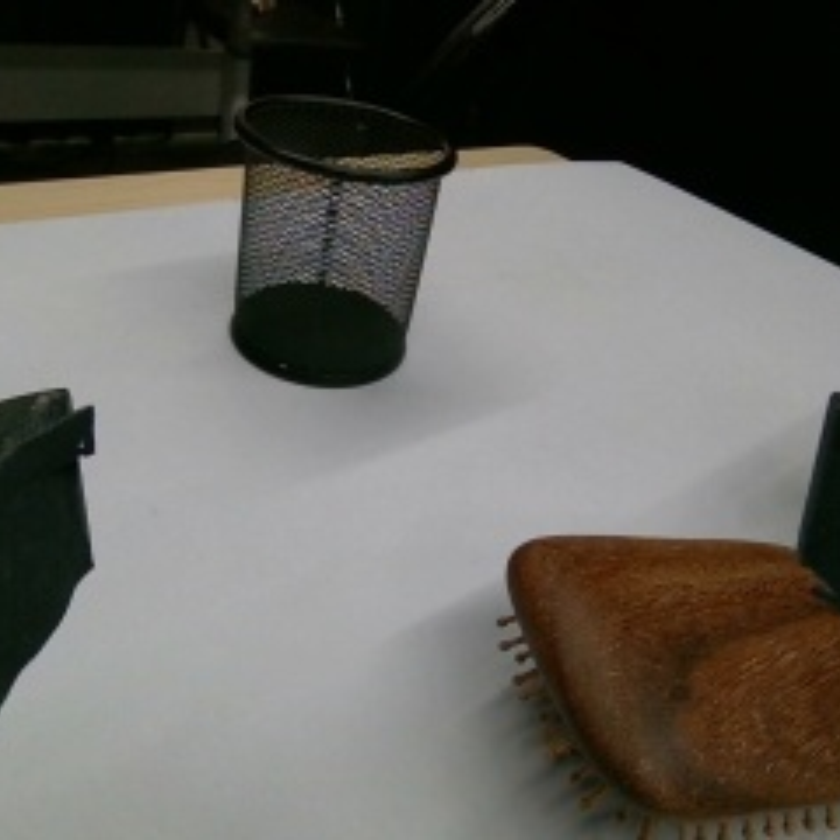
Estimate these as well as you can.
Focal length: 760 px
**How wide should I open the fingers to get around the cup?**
That'd be about 7.6 cm.

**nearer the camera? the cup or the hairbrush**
The hairbrush, by the look of it.

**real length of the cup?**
Roughly 12.7 cm.

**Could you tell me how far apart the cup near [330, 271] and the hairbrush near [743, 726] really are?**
My estimate is 20.9 cm.

